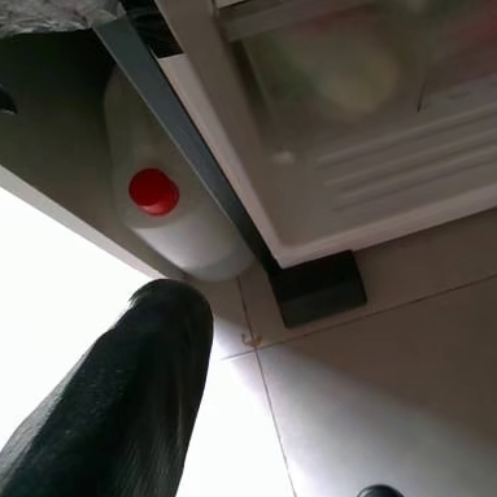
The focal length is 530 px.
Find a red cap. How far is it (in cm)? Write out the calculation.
Location: (164, 200)
Opposite edges: (135, 174), (171, 209)
Size in the image = √((171 - 135)² + (209 - 174)²) = 50 px
Real size ≈ 4.3 cm
Depth = focal length × real size / size in the image = 530 × 4.3 / 50 = 45.6 cm
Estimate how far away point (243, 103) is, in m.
0.441
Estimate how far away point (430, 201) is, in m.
0.617
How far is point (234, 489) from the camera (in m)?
0.657
